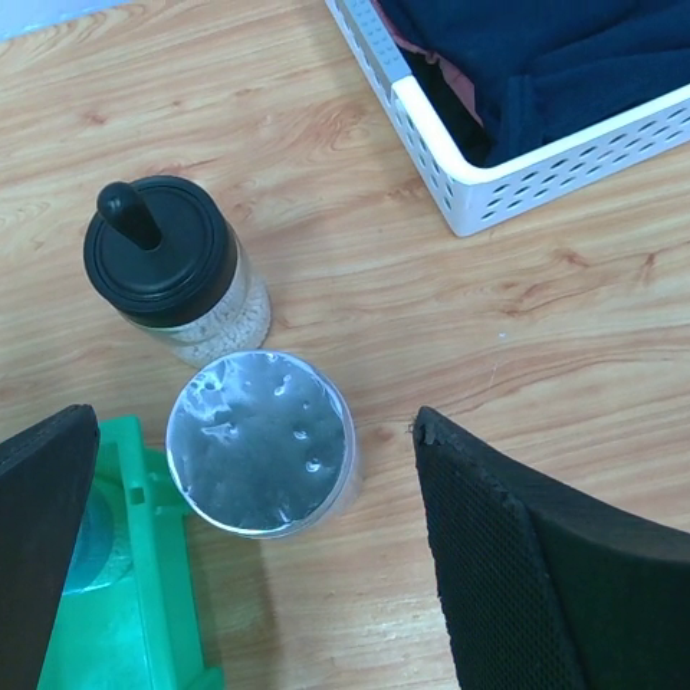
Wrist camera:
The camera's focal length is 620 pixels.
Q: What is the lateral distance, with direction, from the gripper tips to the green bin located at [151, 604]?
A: Around 4.3 centimetres left.
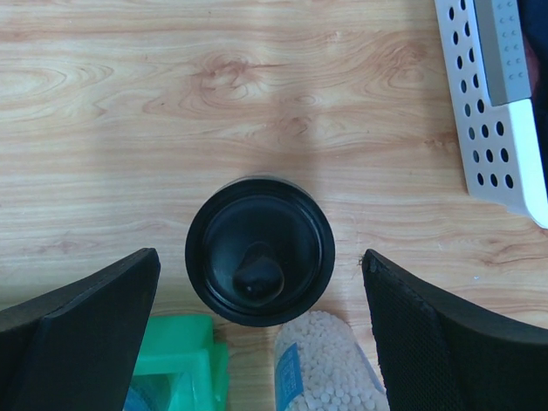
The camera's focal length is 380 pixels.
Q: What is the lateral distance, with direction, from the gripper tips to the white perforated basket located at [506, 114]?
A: Around 11.8 centimetres right.
